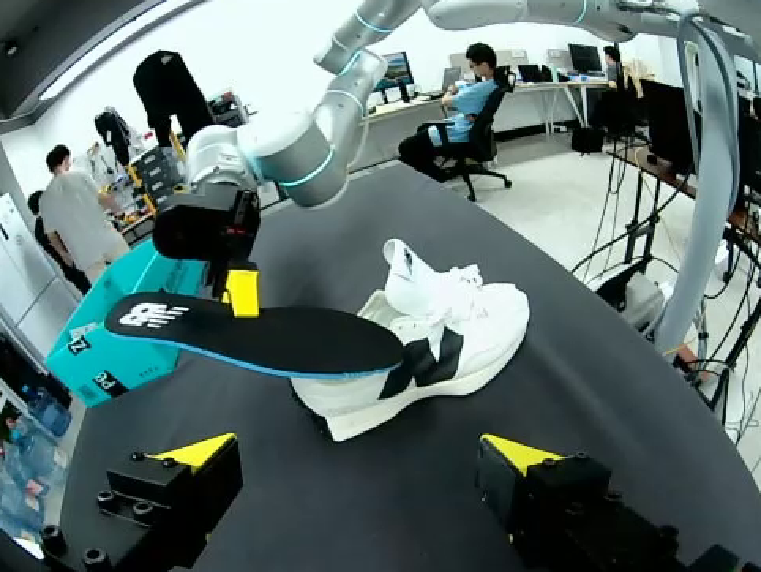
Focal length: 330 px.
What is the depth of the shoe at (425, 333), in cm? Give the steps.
True size ≈ 23.2 cm
Edge pixels: (354, 436), (472, 266)
Apparent size = √((472 - 354)² + (436 - 266)²) = 207 px
Depth = focal length × true size / apparent size = 330 × 23.2 / 207 = 37.0 cm
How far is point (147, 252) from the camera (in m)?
0.777
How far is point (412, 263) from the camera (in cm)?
31.0
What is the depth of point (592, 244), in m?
1.583
